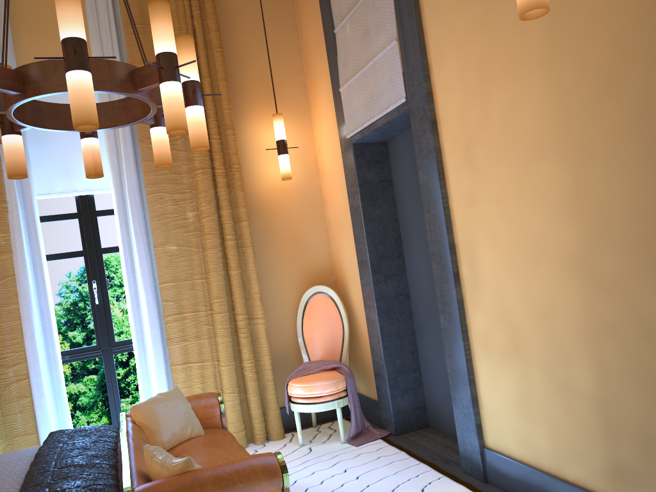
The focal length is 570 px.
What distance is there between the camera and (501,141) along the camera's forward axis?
2.68 metres

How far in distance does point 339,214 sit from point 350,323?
905mm

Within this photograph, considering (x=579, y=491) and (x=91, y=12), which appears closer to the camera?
(x=579, y=491)

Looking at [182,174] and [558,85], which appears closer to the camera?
[558,85]

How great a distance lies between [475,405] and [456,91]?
5.59 feet

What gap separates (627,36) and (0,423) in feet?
13.8

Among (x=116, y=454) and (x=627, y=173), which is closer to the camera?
(x=627, y=173)

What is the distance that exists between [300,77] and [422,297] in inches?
87.0

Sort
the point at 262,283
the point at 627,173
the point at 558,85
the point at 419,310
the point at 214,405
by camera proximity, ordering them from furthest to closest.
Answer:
the point at 262,283 > the point at 419,310 > the point at 214,405 > the point at 558,85 > the point at 627,173

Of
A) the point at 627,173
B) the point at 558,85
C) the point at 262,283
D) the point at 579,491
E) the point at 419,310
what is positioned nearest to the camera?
the point at 627,173

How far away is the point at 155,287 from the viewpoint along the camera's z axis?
4.33 m

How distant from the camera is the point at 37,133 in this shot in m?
4.35

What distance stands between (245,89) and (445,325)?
2.67 m

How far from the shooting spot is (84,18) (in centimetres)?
431

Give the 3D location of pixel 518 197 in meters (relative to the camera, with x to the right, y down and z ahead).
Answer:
(0.88, -0.28, 2.62)

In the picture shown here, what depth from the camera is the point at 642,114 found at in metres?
1.98

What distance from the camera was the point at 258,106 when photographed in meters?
4.75

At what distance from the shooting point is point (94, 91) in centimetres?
225

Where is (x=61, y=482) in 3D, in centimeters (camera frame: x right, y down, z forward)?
(-110, 92, 234)

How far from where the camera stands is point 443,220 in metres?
3.16

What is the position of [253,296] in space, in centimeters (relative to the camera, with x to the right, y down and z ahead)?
(-59, 31, 447)

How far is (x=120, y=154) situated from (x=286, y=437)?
2.52 meters

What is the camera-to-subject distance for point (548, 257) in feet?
8.19
